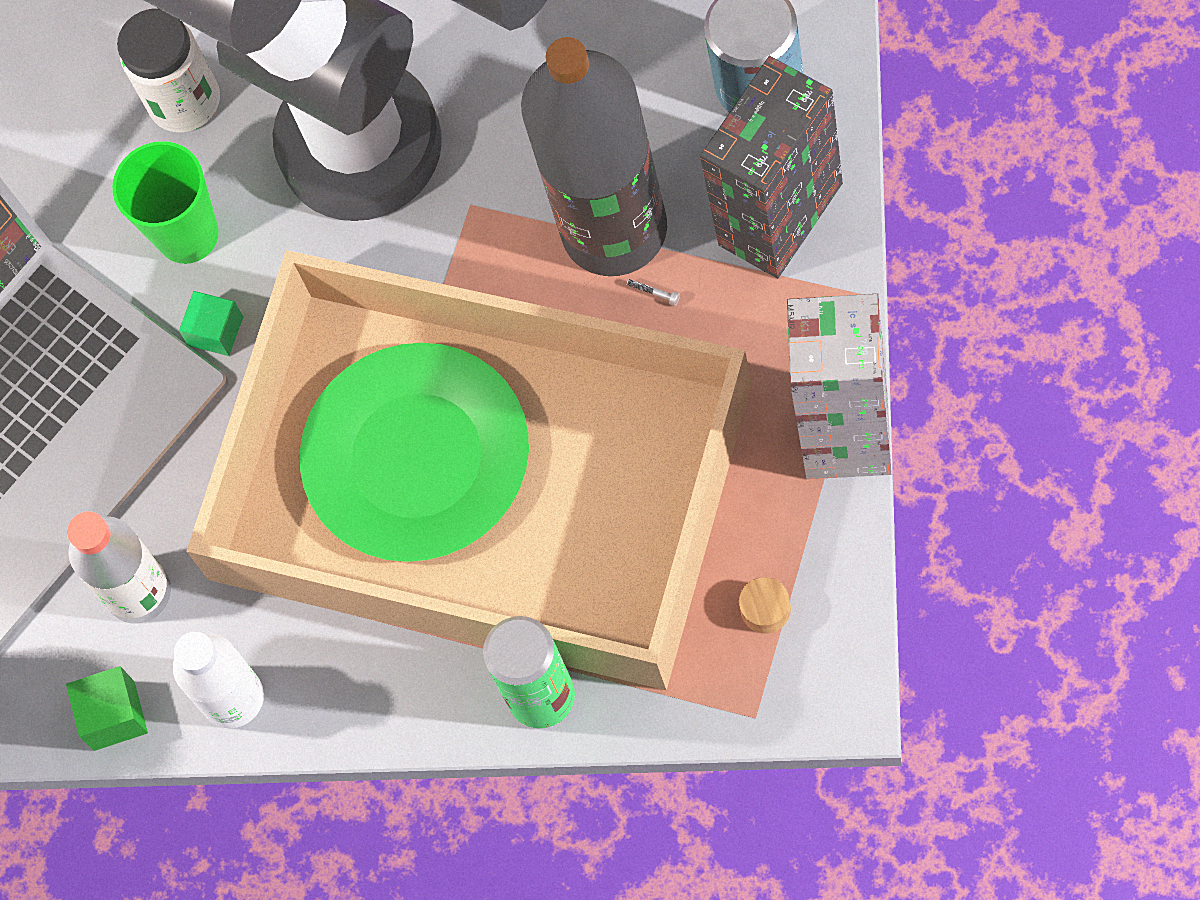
(1) Please determine how far apart the can at [529, 672] and the spot at [633, 384] are. Give it in metres. A rough figure will do.
Solution: Around 0.3 meters
(2) Tell me which of the spot at [894, 418] and the can at [529, 672] is more distant from the lens.
Solution: The spot at [894, 418]
(3) the depth at the cylinder at [764, 605] (metres)? A rough figure will do.
Solution: Around 2.5 meters
(4) Measured from the camera, is the spot at [270, 134] farther than the spot at [892, 111]?
Solution: No
(5) Relative to the camera, is the spot at [1183, 686] nearer than the box at [773, 166]?
Solution: No
(6) Checking: how far is the spot at [633, 384] from my camera right now (metres)? A rough figure will do.
Solution: Around 2.6 meters
(7) Distance from the box at [773, 166] to the cylinder at [764, 605] (metres)? A rough figure will do.
Solution: Around 0.3 meters
(8) Where along the depth axis is the spot at [550, 722], counting from the camera (metres)? A rough figure will do.
Solution: Around 2.5 meters
